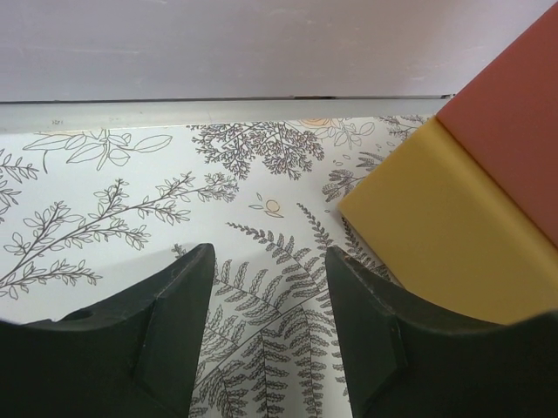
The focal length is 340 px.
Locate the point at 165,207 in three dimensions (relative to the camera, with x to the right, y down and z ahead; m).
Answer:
(-0.049, -0.002, 0.158)

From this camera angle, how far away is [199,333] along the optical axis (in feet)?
0.410

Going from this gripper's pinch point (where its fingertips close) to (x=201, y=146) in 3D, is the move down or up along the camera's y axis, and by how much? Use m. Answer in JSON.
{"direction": "up", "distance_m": 0.053}

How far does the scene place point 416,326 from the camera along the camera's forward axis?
6.2 centimetres

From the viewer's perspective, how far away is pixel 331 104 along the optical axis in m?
0.273

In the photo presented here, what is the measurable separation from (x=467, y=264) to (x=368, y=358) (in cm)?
8.5

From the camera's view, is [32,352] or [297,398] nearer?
[32,352]

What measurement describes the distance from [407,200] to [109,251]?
129mm

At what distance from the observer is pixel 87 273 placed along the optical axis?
0.433 ft

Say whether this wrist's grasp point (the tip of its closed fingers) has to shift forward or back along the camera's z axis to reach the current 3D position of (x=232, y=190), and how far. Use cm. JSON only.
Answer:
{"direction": "forward", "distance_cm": 2.7}

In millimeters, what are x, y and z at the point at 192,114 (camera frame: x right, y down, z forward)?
(-50, -61, 212)

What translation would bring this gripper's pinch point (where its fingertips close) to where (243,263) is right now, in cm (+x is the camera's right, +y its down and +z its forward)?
(-1.2, 0.6, 1.0)

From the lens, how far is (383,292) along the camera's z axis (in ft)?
0.301

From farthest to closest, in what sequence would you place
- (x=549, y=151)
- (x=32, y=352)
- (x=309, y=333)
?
1. (x=309, y=333)
2. (x=549, y=151)
3. (x=32, y=352)

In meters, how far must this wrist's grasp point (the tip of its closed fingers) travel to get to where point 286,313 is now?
0.030

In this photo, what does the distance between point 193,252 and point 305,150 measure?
108 millimetres

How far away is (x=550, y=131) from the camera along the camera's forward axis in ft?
0.351

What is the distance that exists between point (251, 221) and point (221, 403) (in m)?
0.081

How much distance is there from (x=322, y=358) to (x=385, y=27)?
0.725ft

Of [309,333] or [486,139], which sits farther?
[309,333]

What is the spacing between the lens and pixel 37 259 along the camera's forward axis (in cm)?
12.8

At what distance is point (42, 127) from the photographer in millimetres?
171

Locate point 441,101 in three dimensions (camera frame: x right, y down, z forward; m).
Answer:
(0.174, -0.114, 0.349)

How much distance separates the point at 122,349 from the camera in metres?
0.062

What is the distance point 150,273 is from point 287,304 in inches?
2.45

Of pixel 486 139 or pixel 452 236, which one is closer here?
pixel 486 139

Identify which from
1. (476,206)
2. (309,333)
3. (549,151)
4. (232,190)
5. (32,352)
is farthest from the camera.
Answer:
(232,190)
